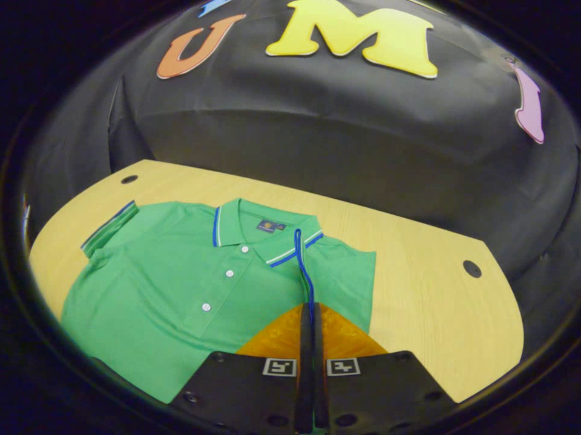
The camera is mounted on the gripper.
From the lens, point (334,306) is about 18.7 centimeters away.
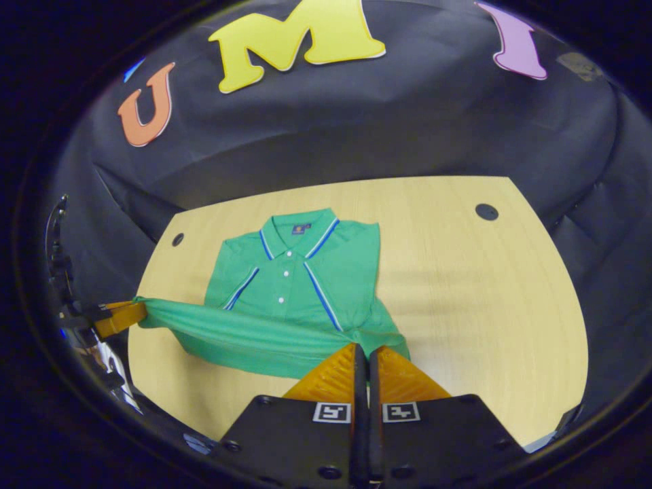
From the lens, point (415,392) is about 7.1 centimeters away.
